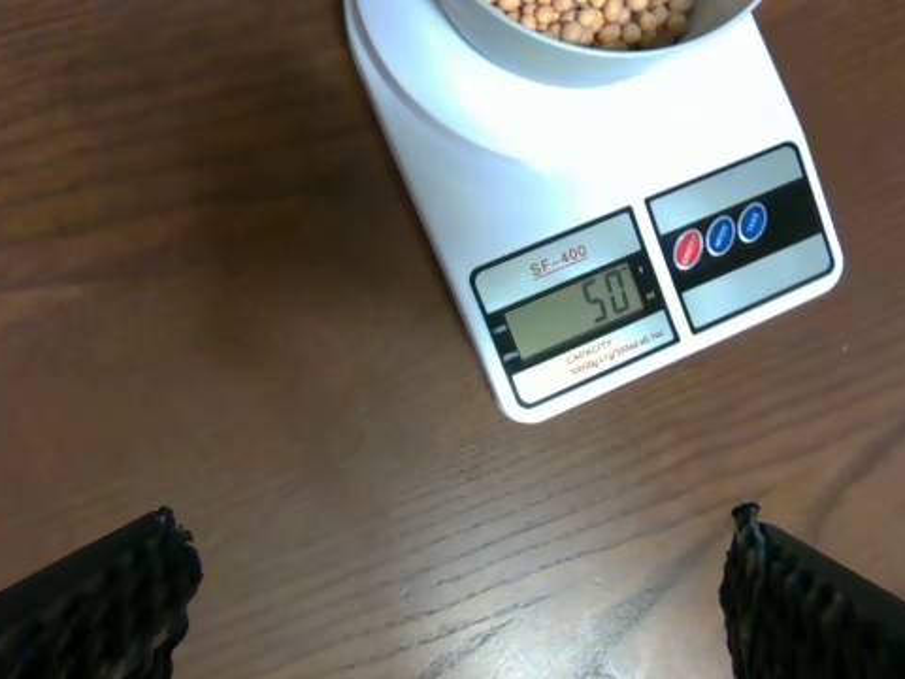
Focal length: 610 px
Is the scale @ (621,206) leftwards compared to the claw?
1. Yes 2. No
2. No
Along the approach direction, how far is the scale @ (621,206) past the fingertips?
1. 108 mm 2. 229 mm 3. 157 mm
3. 157 mm
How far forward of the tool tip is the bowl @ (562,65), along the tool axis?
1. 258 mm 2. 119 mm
2. 119 mm
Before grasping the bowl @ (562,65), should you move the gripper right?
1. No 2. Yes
2. Yes
